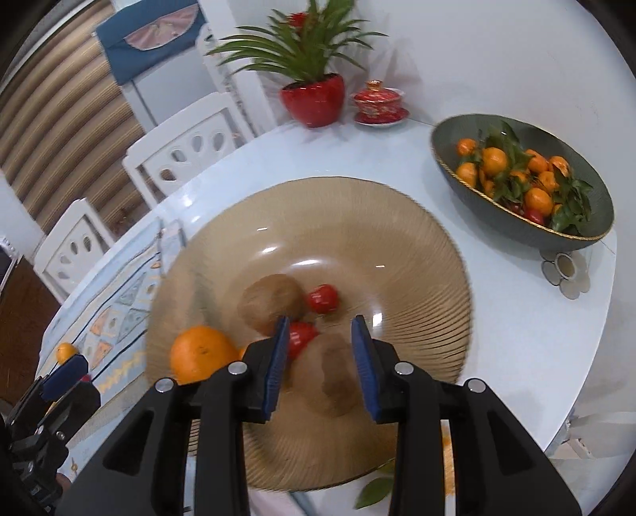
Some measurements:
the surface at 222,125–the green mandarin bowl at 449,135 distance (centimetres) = 60.2
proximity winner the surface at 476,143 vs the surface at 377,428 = surface at 377,428
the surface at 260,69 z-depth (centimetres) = 38.6
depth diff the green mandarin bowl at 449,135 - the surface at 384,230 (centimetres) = 5.3
